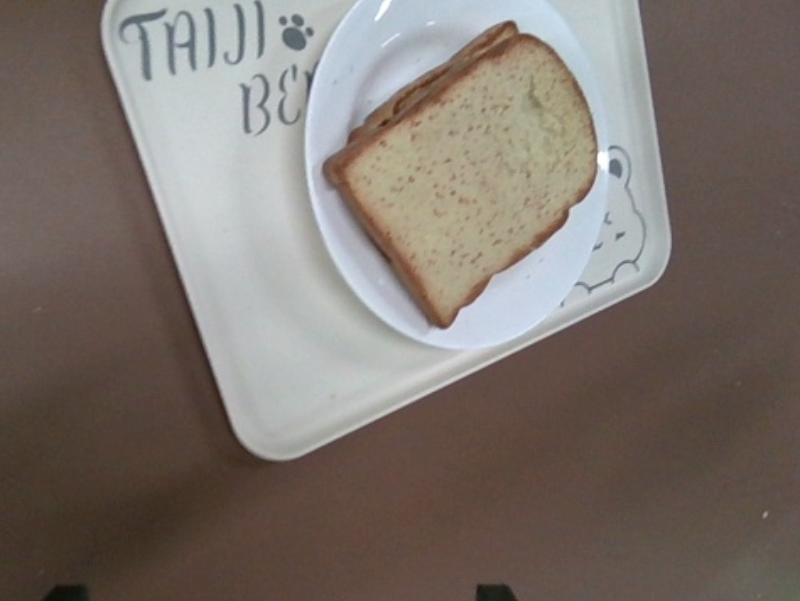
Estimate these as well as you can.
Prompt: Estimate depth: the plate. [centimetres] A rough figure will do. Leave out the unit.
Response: 37

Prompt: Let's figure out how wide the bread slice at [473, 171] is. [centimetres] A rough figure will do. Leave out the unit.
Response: 14

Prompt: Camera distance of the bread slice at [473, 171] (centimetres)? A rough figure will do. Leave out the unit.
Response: 35

